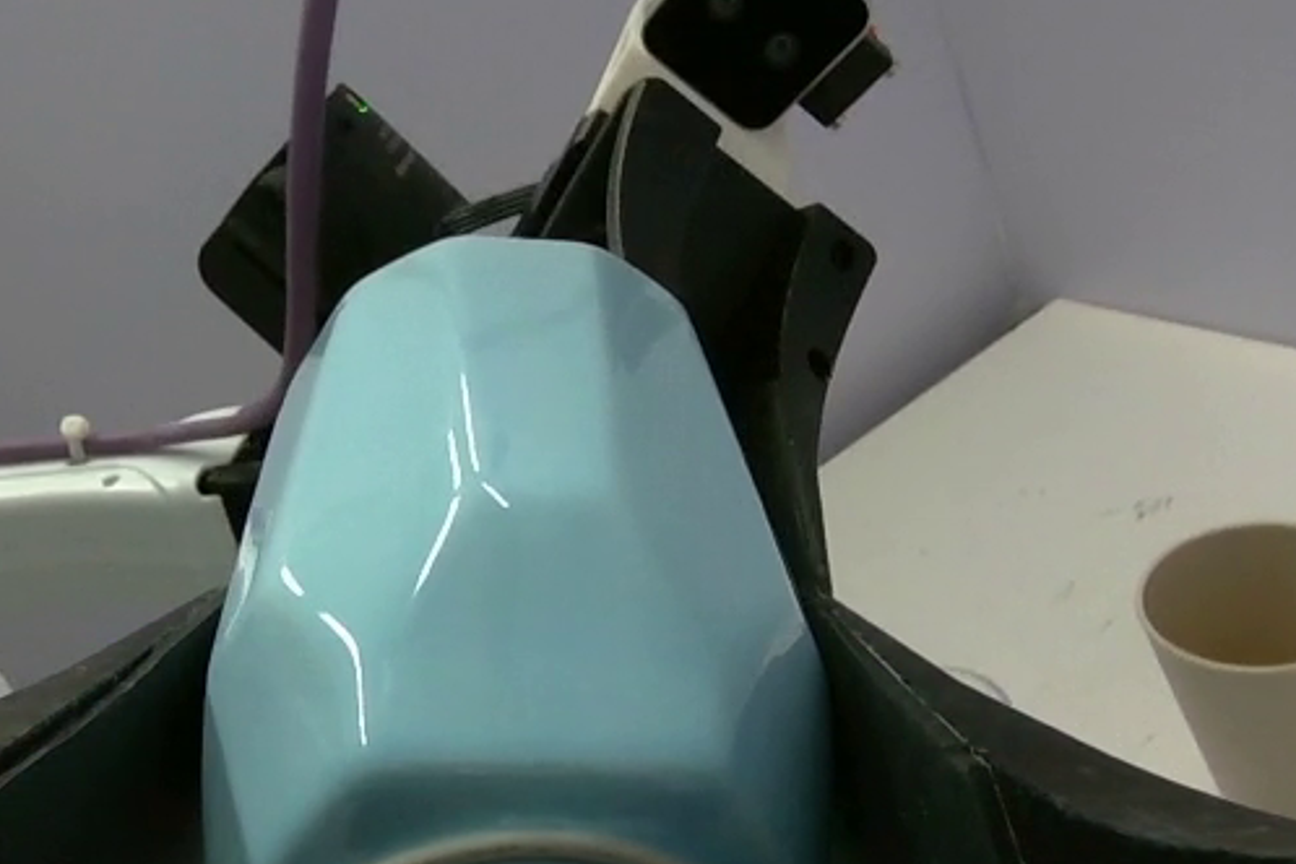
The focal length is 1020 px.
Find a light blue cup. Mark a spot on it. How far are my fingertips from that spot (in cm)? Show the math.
Where the fingertips would meet: pixel (517, 618), depth ≈ 14.9 cm
Light blue cup: pixel (519, 729), depth ≈ 9.1 cm
Forward = object depth − fingertip depth = 9.1 − 14.9 = -5.8 cm
Right of the fingertips ≈ 0.2 cm
Down from the fingertips ≈ 0.3 cm
Distance = √(forward² + right² + down²) = √((-5.8)² + 0.2² + 0.3²) = 5.8 cm
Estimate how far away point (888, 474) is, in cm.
80.9
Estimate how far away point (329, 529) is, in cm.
11.0
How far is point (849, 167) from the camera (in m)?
0.838
